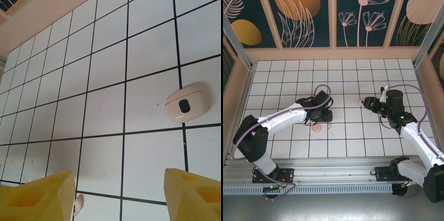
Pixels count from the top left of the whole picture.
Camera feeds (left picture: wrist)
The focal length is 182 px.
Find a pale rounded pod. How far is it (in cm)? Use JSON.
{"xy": [186, 105], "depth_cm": 23.8}
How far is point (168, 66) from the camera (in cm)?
29.8
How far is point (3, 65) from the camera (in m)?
0.817
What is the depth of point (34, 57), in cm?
60.8
